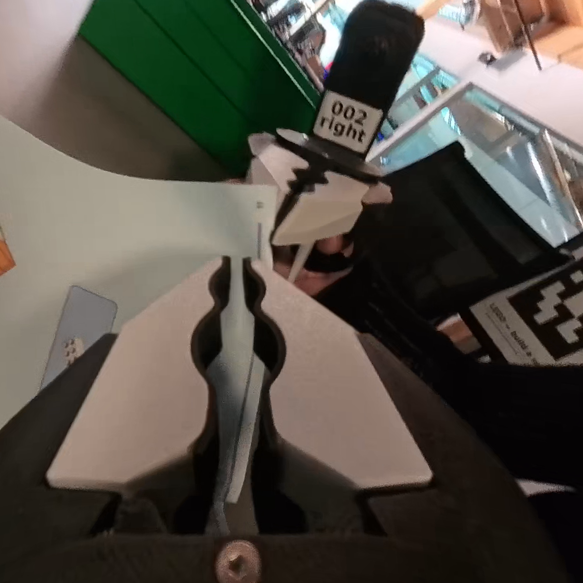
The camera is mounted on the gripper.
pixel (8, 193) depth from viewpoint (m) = 0.140
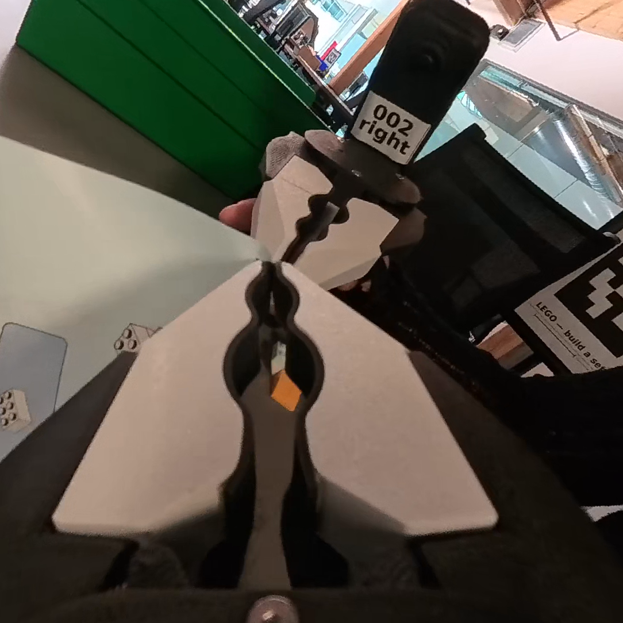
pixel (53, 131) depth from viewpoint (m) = 0.259
